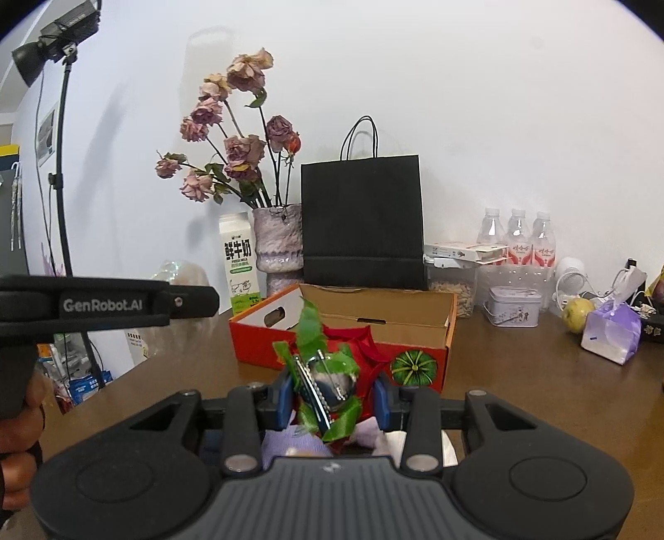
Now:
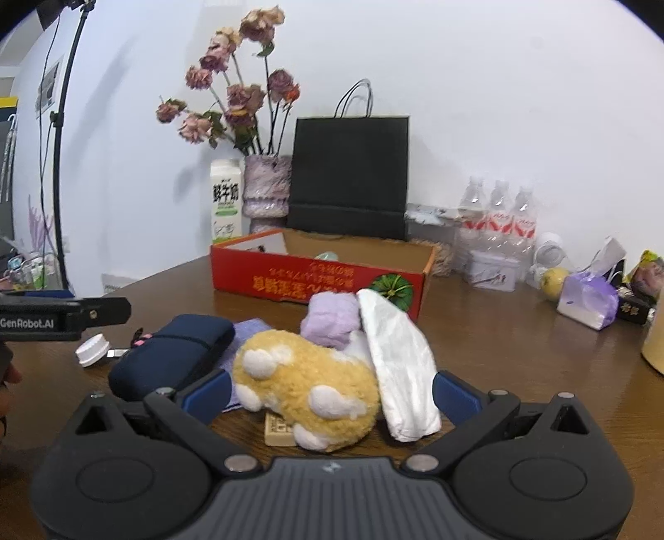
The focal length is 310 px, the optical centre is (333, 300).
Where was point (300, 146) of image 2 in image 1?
[308, 194]
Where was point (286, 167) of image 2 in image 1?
[296, 218]
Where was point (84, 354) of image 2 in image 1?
hidden
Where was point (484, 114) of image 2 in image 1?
[494, 138]
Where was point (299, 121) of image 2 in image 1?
[304, 167]
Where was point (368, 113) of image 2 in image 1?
[375, 152]
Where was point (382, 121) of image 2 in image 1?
[390, 160]
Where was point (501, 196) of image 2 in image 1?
[518, 225]
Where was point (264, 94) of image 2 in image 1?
[263, 143]
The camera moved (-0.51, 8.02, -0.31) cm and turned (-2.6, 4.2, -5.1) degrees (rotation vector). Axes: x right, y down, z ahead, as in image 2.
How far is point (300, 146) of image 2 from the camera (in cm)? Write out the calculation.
Same point in image 1: (308, 194)
Lens distortion: too large to triangulate
Estimated depth ~ 60.6 cm
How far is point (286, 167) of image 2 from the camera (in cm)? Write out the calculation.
Same point in image 1: (296, 218)
Lens distortion: too large to triangulate
Estimated depth ~ 63.5 cm
